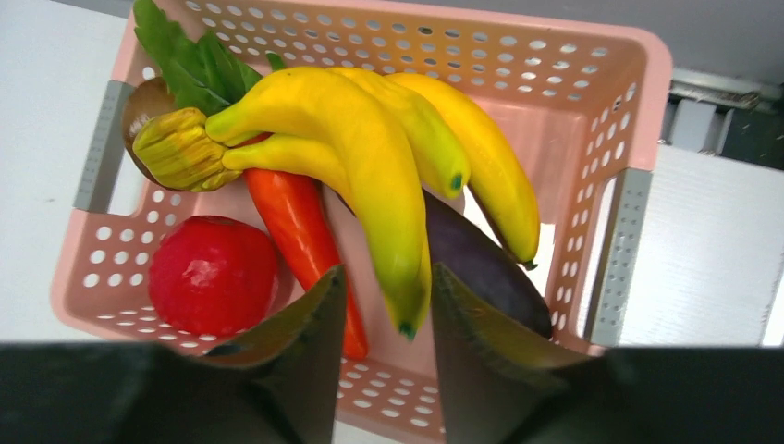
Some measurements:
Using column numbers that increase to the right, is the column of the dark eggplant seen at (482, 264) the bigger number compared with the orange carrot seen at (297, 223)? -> Yes
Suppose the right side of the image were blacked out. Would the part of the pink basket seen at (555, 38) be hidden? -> Yes
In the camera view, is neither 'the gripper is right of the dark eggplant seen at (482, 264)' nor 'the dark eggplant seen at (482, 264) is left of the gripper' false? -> No
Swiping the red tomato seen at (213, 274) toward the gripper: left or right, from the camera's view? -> Right
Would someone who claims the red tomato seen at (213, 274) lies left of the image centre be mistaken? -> No
